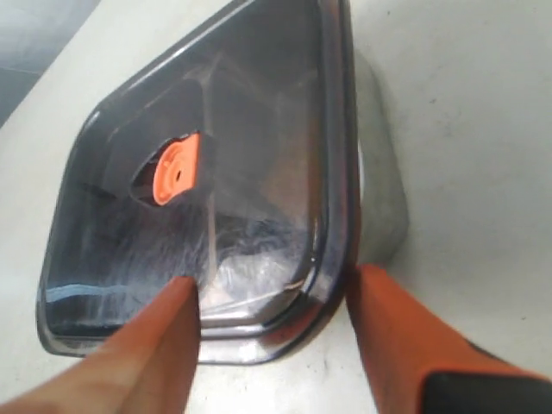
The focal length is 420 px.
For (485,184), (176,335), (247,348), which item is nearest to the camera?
(176,335)

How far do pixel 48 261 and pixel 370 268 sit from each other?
216 millimetres

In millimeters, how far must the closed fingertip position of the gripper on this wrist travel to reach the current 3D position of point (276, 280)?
15

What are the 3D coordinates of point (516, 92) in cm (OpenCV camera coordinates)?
(9.9, -3.9, 17.5)

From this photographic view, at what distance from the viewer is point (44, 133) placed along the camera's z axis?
59.4cm

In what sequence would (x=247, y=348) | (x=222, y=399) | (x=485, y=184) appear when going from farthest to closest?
1. (x=222, y=399)
2. (x=485, y=184)
3. (x=247, y=348)

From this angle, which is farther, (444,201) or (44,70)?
(44,70)

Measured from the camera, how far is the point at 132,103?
0.241 metres

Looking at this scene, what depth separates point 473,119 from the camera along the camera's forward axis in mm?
184

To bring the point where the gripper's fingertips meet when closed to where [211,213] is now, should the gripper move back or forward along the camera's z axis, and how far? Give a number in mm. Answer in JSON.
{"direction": "forward", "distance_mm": 45}

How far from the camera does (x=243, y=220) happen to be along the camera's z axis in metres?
0.151

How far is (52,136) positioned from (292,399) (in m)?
0.501

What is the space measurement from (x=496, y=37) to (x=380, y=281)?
14.0cm

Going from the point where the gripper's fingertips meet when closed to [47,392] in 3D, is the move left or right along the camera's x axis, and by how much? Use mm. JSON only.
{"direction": "left", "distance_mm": 37}

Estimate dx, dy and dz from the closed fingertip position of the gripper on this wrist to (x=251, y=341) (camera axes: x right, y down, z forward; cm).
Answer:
(-0.9, 1.4, 1.3)

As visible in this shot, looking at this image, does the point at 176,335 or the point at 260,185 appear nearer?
the point at 176,335

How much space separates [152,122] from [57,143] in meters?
0.393

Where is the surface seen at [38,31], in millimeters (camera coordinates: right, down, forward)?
(-366, -244, 664)

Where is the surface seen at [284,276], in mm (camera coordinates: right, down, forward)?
(3, 27, 132)

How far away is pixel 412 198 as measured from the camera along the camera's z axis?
19.3 centimetres

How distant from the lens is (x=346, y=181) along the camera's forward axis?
128 mm

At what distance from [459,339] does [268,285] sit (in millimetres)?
66

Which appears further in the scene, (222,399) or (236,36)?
(222,399)

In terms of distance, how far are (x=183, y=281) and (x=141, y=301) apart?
8.2cm

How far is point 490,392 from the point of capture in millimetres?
62

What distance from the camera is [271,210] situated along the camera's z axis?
0.144 m

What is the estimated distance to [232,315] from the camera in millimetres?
142
